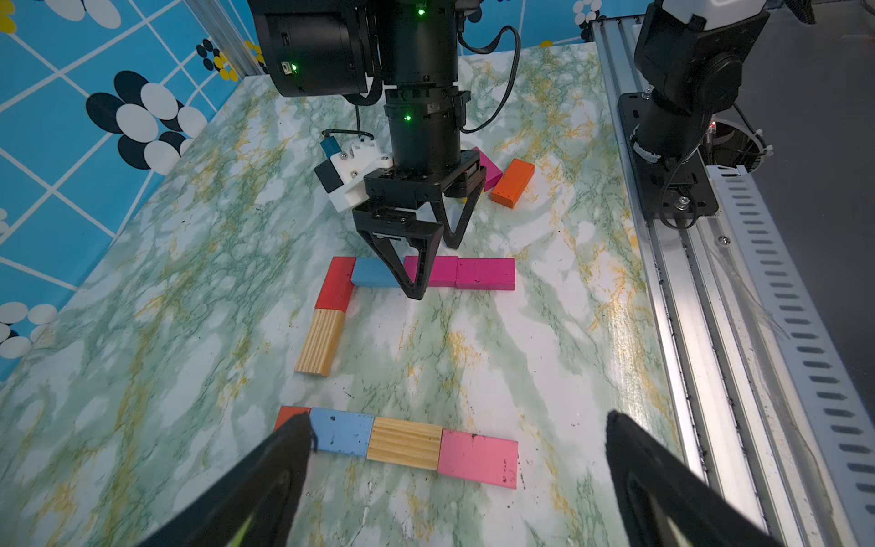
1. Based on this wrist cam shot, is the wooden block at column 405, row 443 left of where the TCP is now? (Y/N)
Y
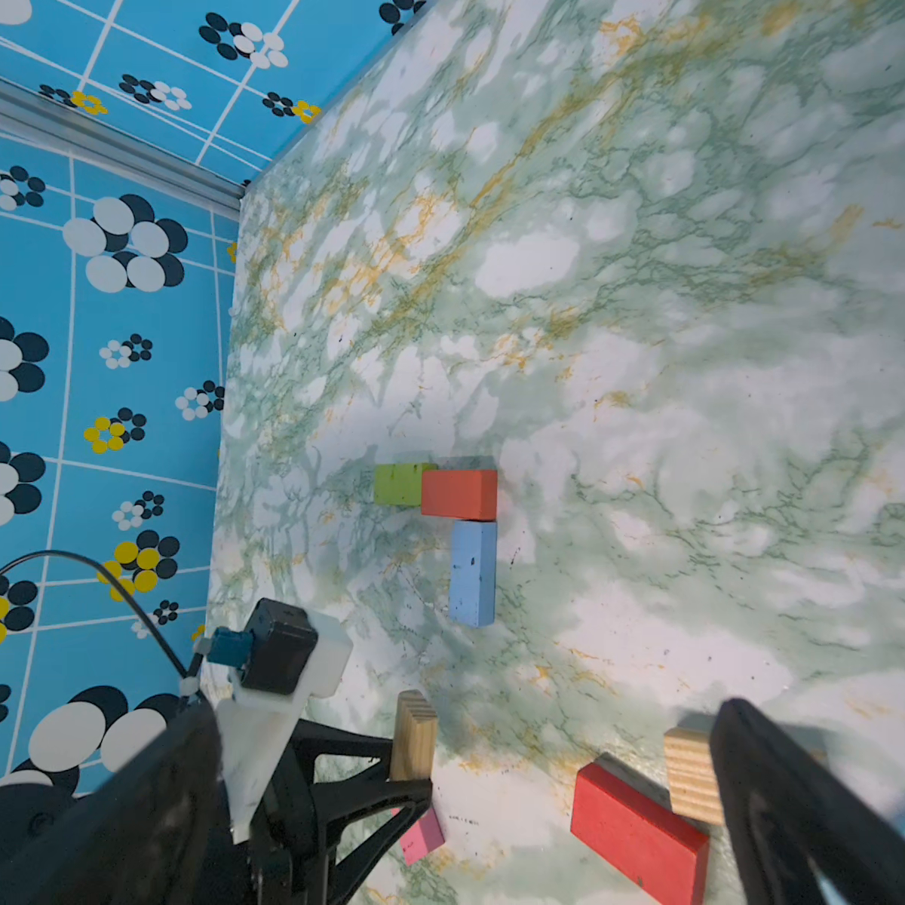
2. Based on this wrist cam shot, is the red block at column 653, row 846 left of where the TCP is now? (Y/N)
N
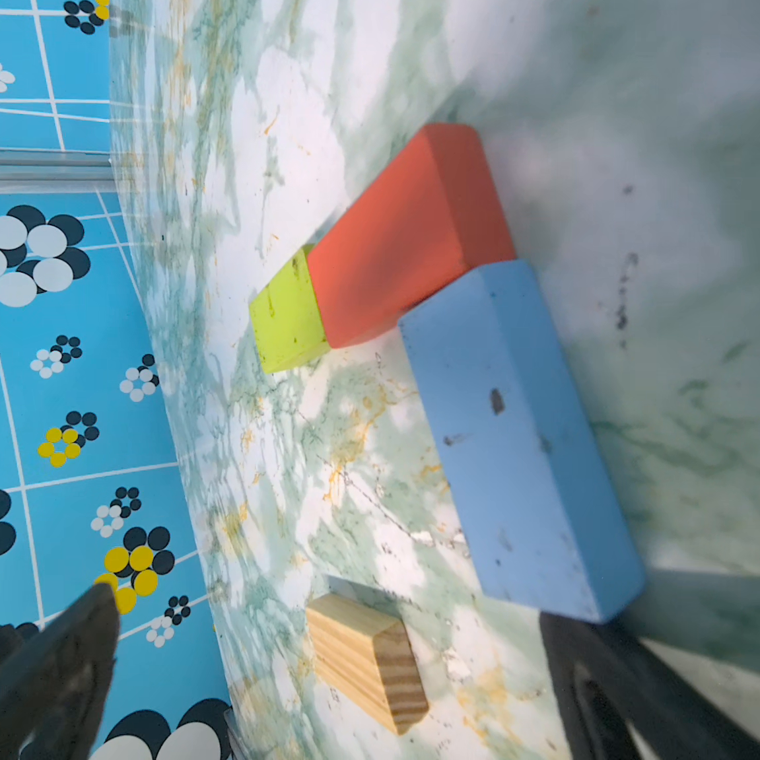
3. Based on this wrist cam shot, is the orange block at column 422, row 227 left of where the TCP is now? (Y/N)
N
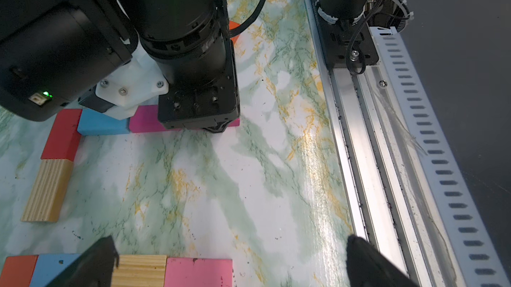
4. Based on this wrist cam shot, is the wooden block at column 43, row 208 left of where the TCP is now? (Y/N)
Y
